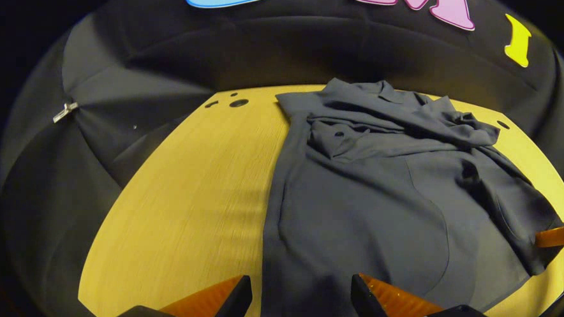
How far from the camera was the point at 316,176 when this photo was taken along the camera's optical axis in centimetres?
27.7

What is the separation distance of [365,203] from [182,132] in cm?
45.0

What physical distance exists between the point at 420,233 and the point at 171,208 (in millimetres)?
331

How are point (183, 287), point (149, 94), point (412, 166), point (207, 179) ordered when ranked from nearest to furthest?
point (183, 287) → point (412, 166) → point (207, 179) → point (149, 94)

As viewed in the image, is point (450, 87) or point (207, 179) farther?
point (450, 87)

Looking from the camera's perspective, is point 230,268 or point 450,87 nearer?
point 230,268

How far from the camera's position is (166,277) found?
0.559 ft

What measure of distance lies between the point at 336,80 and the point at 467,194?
45.7 cm

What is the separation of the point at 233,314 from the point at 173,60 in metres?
0.718

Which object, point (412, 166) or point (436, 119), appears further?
point (436, 119)

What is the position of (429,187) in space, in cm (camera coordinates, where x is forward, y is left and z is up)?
(22.1, -19.8, -3.6)

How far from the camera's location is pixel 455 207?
7.30 inches

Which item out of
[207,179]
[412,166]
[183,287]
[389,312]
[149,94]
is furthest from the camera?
[149,94]

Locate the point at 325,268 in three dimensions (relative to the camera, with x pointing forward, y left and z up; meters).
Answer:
(0.166, -0.041, -0.119)

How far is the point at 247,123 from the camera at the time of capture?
437 millimetres

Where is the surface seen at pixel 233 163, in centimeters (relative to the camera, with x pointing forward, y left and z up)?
(32.4, 7.8, -0.8)

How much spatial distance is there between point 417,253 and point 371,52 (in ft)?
1.786

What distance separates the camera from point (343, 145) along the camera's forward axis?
30.8 centimetres

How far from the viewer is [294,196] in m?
0.252

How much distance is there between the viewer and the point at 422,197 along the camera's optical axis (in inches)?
8.27

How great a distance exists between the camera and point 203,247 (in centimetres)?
20.2

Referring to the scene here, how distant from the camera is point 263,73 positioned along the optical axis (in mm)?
583

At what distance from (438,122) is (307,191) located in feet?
0.950
